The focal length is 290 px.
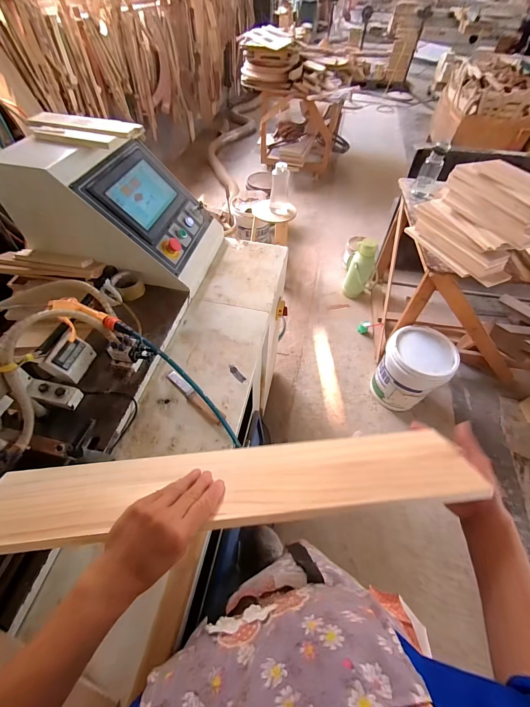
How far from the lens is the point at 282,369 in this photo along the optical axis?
1647 millimetres

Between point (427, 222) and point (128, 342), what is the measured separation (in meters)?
1.164

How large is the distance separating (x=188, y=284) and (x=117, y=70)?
219.4cm

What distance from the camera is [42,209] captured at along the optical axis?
854 mm

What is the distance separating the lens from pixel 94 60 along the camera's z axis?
1835mm

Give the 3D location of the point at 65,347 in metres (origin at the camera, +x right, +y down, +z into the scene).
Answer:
(-0.443, -0.014, 0.643)

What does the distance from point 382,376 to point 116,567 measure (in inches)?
53.71

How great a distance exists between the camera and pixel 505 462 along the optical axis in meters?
1.482

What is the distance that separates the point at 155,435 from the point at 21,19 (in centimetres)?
219.4

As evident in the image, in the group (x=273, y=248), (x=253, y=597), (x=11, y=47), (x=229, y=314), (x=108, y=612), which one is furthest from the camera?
(x=11, y=47)

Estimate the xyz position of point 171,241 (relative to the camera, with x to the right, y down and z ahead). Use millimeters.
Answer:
(-262, -313, 810)

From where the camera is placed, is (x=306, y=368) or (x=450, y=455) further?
(x=306, y=368)

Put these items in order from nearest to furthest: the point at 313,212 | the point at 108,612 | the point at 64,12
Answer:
the point at 108,612, the point at 64,12, the point at 313,212

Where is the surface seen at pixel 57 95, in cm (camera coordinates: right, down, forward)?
(-117.3, -145.9, 163.8)

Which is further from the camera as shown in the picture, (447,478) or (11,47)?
(11,47)

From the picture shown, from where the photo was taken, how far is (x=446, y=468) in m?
0.413

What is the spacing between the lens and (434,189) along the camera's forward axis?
138.5 centimetres

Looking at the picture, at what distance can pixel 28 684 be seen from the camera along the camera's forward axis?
24.4 centimetres

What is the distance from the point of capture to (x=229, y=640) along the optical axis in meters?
0.260

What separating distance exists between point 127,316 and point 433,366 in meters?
1.249

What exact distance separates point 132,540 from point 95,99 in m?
2.564

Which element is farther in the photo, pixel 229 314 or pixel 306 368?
pixel 306 368

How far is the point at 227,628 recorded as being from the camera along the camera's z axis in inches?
10.92
